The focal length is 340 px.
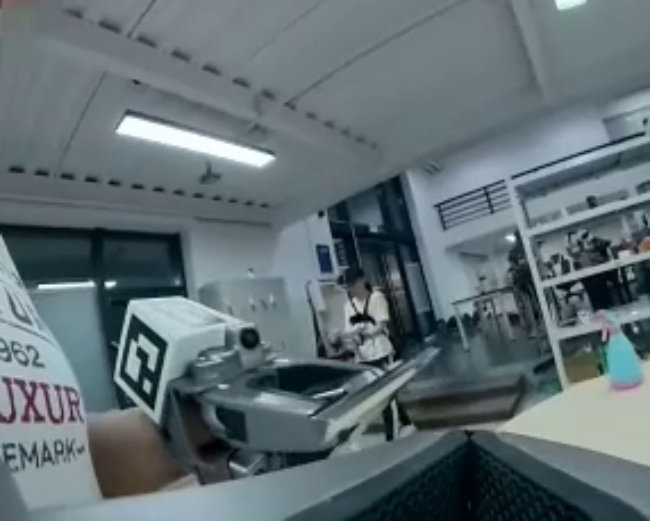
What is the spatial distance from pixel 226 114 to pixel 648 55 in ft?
12.207

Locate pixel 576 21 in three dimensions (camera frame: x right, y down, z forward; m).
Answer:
(1.701, -1.867, 1.770)

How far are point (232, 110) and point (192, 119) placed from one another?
1.722 ft

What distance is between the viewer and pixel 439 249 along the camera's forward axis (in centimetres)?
479.0

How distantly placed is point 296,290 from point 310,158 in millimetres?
1896

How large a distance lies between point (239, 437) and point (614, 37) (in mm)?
3469

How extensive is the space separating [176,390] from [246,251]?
4.387 metres

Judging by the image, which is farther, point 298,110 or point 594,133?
point 594,133

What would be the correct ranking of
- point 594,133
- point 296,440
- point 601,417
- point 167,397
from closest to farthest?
1. point 296,440
2. point 167,397
3. point 601,417
4. point 594,133

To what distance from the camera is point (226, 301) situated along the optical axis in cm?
362.7

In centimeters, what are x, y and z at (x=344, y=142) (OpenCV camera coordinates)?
(14.4, -113.7, 331.7)

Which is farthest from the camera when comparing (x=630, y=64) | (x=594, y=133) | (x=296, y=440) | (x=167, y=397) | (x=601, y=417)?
(x=594, y=133)

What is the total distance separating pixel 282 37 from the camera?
2075 millimetres

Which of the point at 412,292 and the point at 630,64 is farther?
the point at 412,292

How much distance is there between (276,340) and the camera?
395.2 cm

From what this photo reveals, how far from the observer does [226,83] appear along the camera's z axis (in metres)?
2.377

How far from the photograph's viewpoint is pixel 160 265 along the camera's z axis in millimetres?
4174

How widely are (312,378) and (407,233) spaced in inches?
196.18

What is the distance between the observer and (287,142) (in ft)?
10.995

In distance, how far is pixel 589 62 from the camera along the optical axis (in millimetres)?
2200

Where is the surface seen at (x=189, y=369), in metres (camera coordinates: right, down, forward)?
(-0.100, 0.076, 0.257)

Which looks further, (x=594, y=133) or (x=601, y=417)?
(x=594, y=133)

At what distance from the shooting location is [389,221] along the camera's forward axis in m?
4.993
